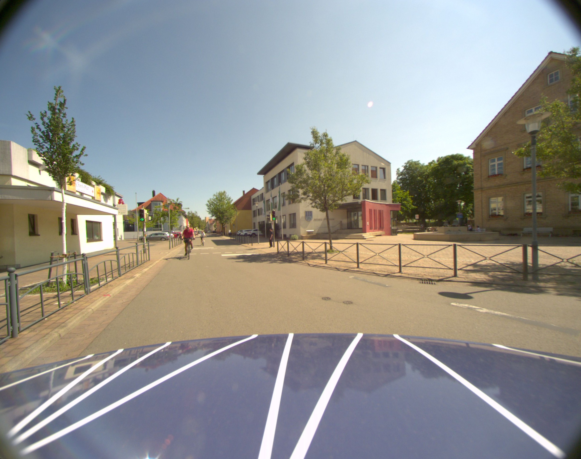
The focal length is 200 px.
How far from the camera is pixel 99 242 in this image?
637 inches

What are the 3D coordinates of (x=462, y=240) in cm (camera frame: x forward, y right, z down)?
(1644, 1376, 70)

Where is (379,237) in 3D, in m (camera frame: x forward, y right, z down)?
(22.99, 9.86, 0.70)

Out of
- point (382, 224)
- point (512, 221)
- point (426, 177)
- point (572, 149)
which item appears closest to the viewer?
point (572, 149)

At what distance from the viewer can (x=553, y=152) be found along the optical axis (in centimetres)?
827

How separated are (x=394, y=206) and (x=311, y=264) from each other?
2346 centimetres

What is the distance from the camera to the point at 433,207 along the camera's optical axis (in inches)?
1812

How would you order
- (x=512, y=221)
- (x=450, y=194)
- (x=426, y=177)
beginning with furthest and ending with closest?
(x=426, y=177)
(x=450, y=194)
(x=512, y=221)

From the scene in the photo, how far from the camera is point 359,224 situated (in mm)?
26785

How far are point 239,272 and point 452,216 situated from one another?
4260cm

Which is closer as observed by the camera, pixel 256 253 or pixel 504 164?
pixel 256 253

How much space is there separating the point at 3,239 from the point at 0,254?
634 millimetres

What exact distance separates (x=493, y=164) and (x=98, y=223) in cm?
3718

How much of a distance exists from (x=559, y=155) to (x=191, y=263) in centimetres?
1582

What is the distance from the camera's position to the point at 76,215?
507 inches

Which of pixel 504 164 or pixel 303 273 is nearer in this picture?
pixel 303 273

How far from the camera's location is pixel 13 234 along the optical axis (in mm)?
8448

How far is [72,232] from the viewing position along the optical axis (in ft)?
42.2

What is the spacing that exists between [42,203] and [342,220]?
25825 millimetres

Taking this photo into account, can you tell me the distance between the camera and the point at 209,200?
5150cm

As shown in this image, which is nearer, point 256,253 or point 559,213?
point 256,253

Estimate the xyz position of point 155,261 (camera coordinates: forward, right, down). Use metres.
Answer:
(11.11, -7.44, 1.60)

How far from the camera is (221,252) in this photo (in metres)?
14.9
